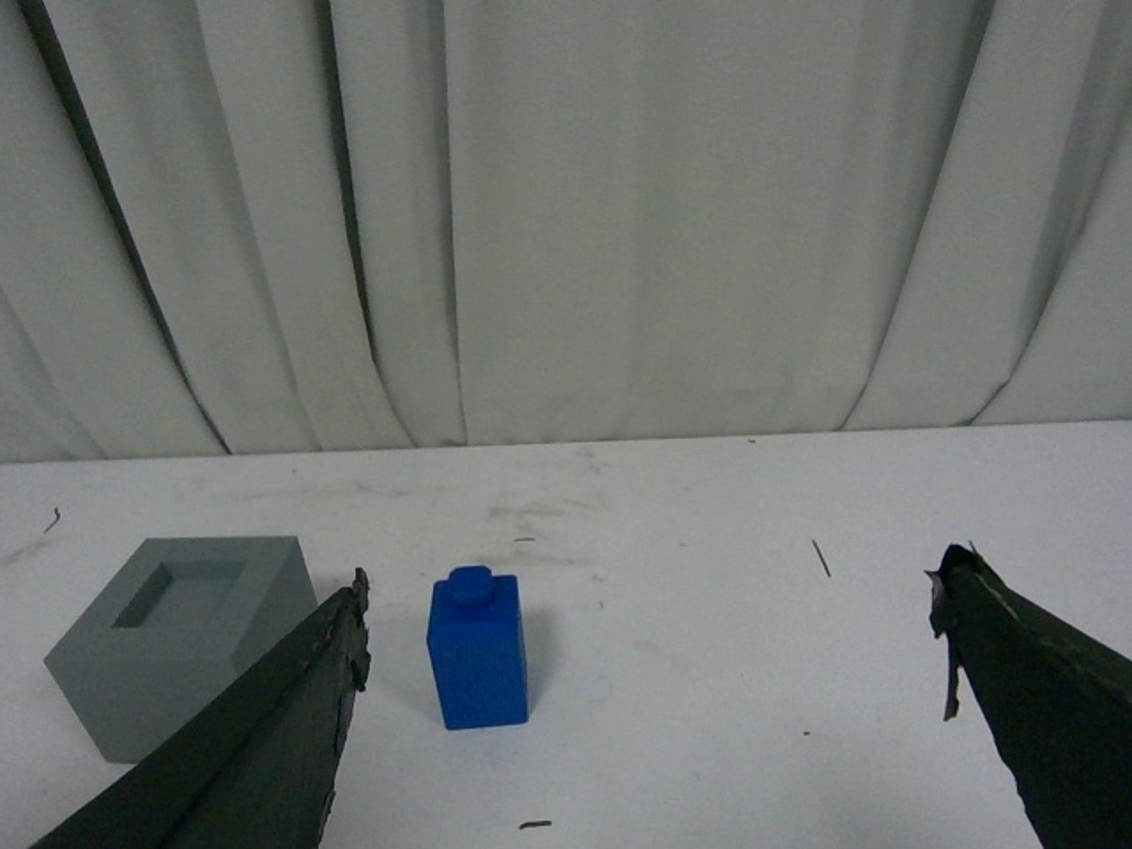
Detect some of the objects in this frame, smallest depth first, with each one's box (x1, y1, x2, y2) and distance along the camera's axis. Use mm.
blue block: [426, 566, 529, 730], 344 mm
gray box: [44, 538, 317, 762], 367 mm
white curtain: [0, 0, 1132, 460], 490 mm

